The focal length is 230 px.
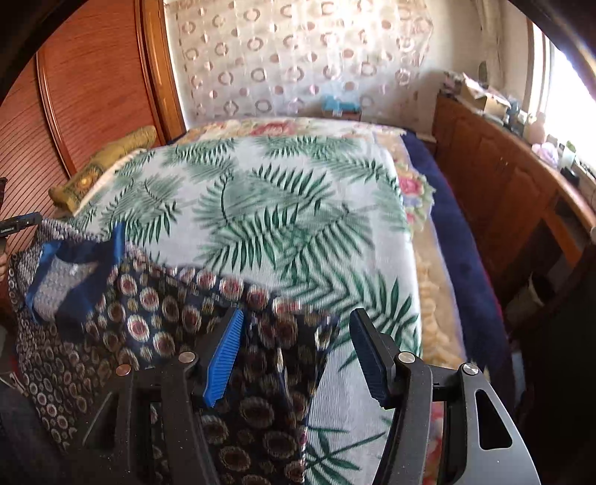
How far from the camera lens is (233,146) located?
13.81 inches

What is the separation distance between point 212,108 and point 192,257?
2182 millimetres

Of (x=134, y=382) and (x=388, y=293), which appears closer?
(x=134, y=382)

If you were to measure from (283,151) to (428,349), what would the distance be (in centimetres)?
39.3

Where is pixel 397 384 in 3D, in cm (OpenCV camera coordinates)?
(3.5, 4.5, 6.4)

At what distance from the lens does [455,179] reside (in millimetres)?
1284

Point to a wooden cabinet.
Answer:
[514,194]

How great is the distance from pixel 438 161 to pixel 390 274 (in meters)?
1.898

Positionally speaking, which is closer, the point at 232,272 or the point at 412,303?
the point at 412,303

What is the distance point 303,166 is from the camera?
276mm

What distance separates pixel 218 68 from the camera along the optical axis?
1451mm

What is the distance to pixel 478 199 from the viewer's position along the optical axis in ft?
3.340

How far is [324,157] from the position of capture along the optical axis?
0.288 meters

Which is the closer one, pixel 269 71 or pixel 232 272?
pixel 232 272

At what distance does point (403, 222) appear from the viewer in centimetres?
19.8

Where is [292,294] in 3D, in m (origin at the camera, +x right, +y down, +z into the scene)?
(-0.002, 0.029, 0.157)

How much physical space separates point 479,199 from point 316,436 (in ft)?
4.786

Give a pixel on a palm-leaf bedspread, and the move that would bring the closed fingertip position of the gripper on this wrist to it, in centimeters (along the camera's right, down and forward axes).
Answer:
(283,224), offset (-1.2, -6.2, 7.6)

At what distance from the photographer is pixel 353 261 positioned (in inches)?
6.80
